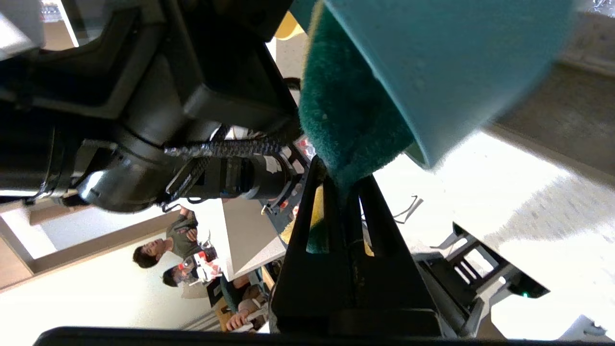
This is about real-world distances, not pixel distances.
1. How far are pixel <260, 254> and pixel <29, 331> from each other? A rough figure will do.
approximately 2.94 meters
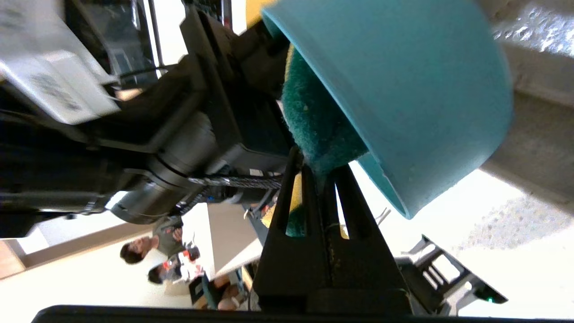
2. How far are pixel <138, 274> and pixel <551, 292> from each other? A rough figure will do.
approximately 4.04 meters
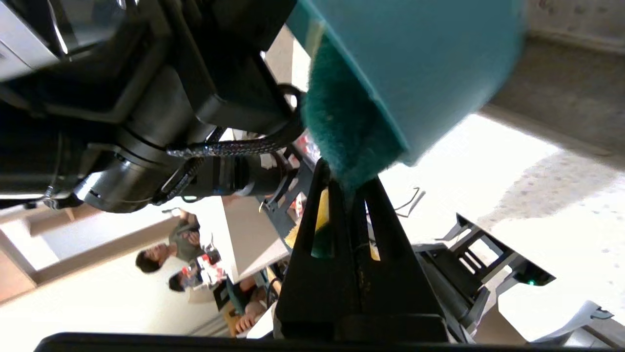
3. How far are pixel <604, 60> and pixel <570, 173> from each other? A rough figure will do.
approximately 0.19 meters
